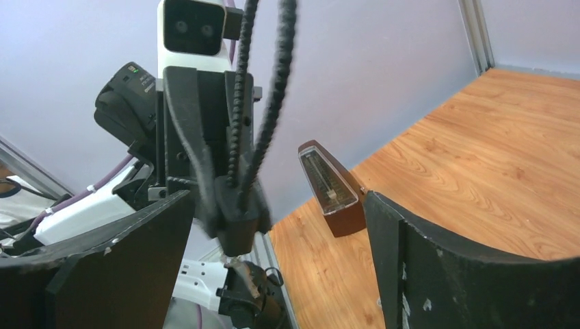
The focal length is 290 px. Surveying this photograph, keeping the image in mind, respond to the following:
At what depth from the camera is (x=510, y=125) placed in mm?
580

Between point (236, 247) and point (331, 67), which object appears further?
point (331, 67)

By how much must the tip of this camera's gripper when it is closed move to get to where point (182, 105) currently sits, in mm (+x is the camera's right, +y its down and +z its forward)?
(-62, -55, 39)

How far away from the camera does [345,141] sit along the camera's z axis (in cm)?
78.2

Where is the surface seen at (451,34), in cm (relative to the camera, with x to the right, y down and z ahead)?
(41.4, -32.3, 73.4)

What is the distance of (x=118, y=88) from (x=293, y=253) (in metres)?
0.499

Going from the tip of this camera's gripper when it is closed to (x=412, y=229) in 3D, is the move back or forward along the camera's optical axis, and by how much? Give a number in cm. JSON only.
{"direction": "back", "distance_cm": 5.9}

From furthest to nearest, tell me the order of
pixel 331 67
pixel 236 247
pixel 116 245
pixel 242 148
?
pixel 331 67 → pixel 242 148 → pixel 236 247 → pixel 116 245

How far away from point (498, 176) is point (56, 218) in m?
0.688

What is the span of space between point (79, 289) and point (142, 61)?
627 mm

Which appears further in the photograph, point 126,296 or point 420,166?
point 420,166

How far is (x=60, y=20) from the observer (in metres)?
0.536

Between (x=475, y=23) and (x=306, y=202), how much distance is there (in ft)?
2.007

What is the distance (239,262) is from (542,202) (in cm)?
48.3

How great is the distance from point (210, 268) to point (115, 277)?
1.382 ft

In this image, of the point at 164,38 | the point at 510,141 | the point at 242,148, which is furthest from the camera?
the point at 510,141

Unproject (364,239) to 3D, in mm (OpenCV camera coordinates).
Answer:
(151, 150, 574)

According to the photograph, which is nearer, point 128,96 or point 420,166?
point 128,96

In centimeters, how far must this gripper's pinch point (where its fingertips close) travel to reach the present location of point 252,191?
1.3

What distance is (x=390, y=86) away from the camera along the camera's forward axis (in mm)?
751

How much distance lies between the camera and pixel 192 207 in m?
0.147

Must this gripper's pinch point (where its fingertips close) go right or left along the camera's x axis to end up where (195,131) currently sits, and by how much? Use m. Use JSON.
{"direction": "left", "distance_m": 0.050}

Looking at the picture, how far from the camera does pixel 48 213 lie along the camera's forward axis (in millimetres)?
394

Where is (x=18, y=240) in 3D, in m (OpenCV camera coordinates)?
(-0.358, 0.104, 0.388)

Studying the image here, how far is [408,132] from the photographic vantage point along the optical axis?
0.737 m

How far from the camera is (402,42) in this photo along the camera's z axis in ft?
2.337

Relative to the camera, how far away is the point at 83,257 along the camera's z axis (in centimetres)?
7.1
